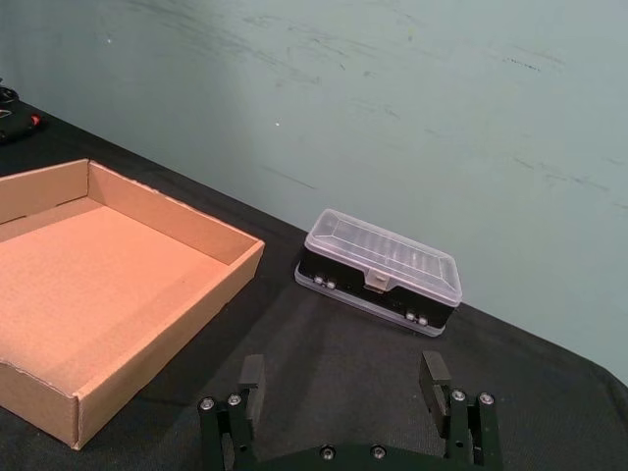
- pixel (398, 185) depth from viewpoint (inches): 27.0
- direct distance pixel (538, 185)–pixel (600, 398) (inches): 13.5
- far object pixel (536, 189) vs pixel (335, 218): pixel (536, 189)
- distance from pixel (536, 189) to pixel (375, 278) (inches): 16.0
- distance between pixel (124, 376) and pixel (335, 218) (inches): 10.5
- closer to viewer pixel (124, 376) vs pixel (600, 398): pixel (124, 376)
- pixel (538, 185) depth (inches): 24.0
- camera-to-pixel (375, 278) distance (inches): 14.2
